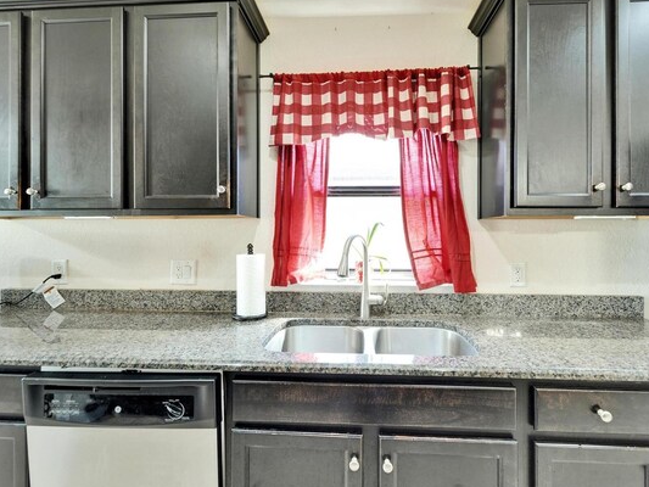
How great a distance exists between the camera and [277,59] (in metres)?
1.82

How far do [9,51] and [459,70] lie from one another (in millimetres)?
1966

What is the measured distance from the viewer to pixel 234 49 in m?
1.48

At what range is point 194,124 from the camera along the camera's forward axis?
149cm

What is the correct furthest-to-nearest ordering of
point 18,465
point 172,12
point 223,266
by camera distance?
1. point 223,266
2. point 172,12
3. point 18,465

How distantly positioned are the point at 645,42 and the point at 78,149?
2.28 metres

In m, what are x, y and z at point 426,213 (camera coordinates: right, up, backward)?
(0.50, 0.14, -1.69)

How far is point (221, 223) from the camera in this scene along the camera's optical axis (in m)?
1.85

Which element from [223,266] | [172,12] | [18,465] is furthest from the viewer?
[223,266]

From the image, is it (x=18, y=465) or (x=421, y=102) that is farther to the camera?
(x=421, y=102)

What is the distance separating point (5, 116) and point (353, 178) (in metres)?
1.54

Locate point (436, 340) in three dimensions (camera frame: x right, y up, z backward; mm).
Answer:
(505, -435, -1560)

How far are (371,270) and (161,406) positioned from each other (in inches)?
43.3

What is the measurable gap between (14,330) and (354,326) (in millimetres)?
1396

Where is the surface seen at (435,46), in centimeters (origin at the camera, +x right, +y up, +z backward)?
(55, 98, -174)

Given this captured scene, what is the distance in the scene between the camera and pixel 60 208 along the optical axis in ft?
5.08

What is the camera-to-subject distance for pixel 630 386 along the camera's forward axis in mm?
974

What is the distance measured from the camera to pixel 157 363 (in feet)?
3.66

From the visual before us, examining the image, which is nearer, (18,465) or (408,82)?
(18,465)

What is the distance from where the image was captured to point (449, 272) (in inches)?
65.8

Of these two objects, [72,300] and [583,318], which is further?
[72,300]

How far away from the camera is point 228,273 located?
1841 millimetres

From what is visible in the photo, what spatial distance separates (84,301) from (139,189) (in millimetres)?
803
